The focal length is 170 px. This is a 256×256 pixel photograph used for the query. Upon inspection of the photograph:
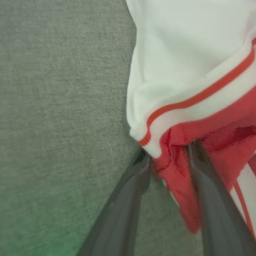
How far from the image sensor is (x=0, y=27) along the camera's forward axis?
8.8 cm

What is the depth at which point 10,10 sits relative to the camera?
90mm

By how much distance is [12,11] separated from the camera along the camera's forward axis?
0.297 feet

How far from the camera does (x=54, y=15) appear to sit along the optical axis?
9.4cm

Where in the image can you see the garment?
(206, 71)
